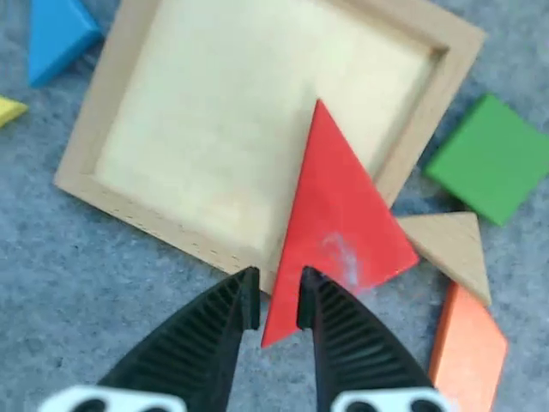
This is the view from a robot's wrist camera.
So how far away from us is the spot at <108, 337> in this picture in meters? Return JSON. -> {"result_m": 0.170}
Give the range difference of the spot at <129, 305> relative to the spot at <487, 214>. Report lengths in meters. Return JSON. -> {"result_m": 0.023}
Between the spot at <129, 305> and the red triangle near <338, 214>, what's the distance in meters? Return JSON. -> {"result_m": 0.099}
Estimate the camera's range to the spot at <435, 337>. Report lengths in meters. Return JSON. -> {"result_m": 0.161}
From this vantage point, how far off is the red triangle near <338, 214> in meters? Return JSON. -> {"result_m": 0.142}
What distance separates the spot at <190, 107> from the camera in meters? Return JSON. -> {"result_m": 0.149}
What is the distance between the camera and the spot at <409, 252> in meters? Return JSON. -> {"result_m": 0.144}
How far into the scene is the spot at <212, 63>, counting from the camera in meters? Return JSON. -> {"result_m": 0.146}
